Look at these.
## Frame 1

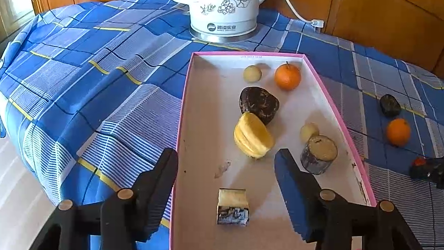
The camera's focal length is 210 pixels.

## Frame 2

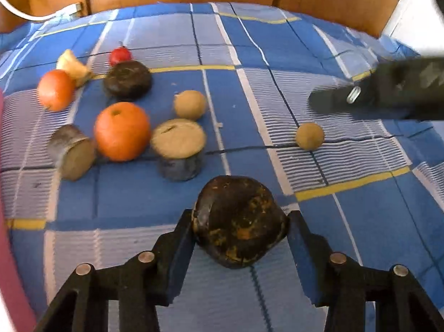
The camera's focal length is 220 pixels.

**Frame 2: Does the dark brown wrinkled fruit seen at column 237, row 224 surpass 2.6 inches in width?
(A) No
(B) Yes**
A

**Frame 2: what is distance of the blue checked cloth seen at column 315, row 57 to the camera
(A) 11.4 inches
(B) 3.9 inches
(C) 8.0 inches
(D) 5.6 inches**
A

